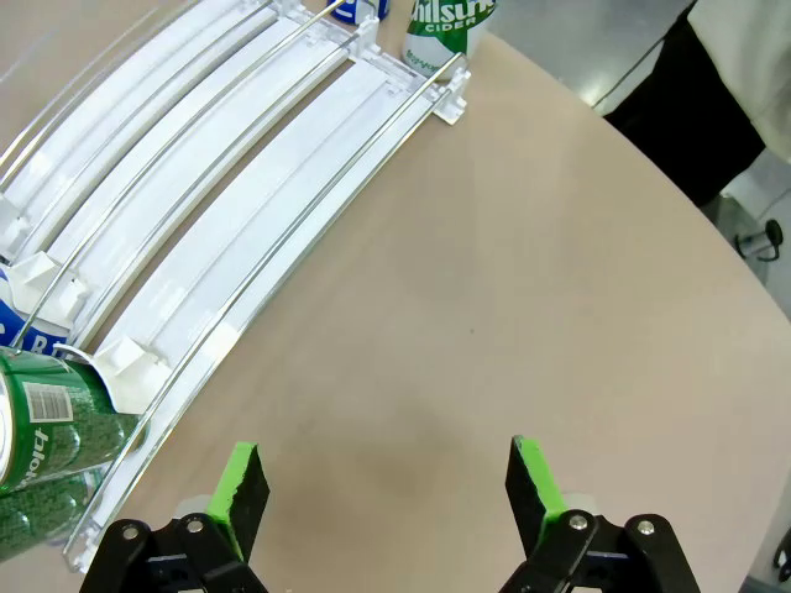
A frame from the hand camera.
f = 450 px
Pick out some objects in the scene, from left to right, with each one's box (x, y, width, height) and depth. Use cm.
1. green soda can: [0, 348, 137, 146]; 12.3 cm
2. blue and white can: [0, 269, 68, 86]; 18.8 cm
3. green soda can: [403, 0, 93, 77]; 25.4 cm

